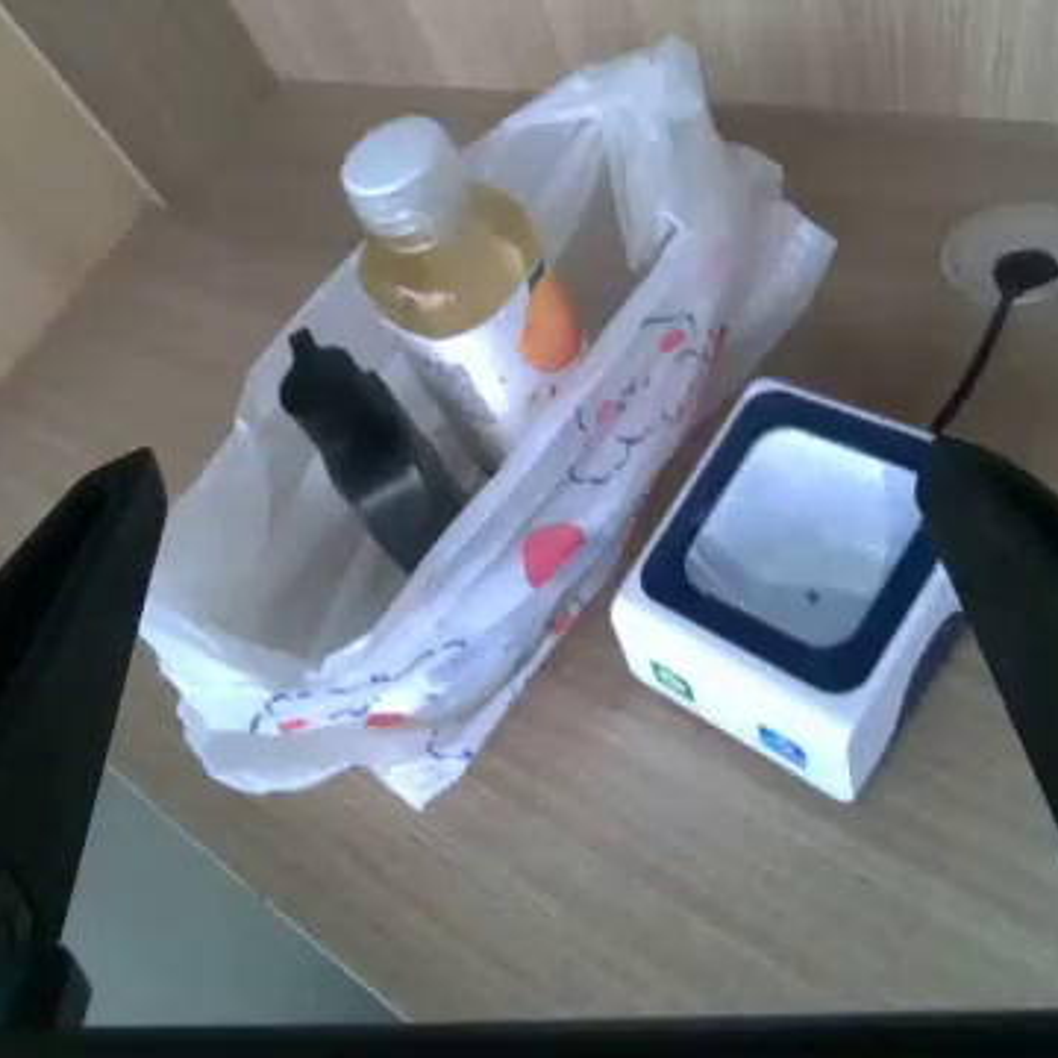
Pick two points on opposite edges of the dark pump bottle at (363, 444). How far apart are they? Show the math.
Actual size ≈ 3.7 cm
Opposite edges: (326, 471), (405, 414)
Size in the image = √((405 − 326)² + (471 − 414)²) = 97 px
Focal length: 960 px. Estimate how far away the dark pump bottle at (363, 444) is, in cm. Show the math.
Distance = focal length × actual size / size in the image = 960 × 3.7 / 97 = 36.6 cm
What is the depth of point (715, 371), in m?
0.429
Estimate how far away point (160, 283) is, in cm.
66.7
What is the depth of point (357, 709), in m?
0.366
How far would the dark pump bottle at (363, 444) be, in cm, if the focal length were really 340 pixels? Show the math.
Distance = focal length × actual size / size in the image = 340 × 3.7 / 97 = 13.0 cm
